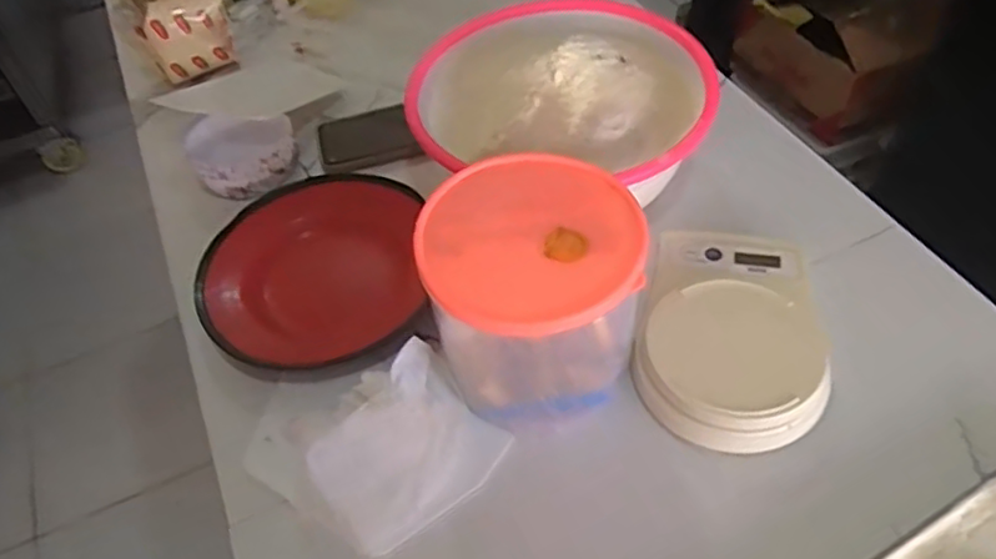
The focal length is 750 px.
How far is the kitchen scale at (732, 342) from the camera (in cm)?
57.2
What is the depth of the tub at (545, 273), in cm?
54.2
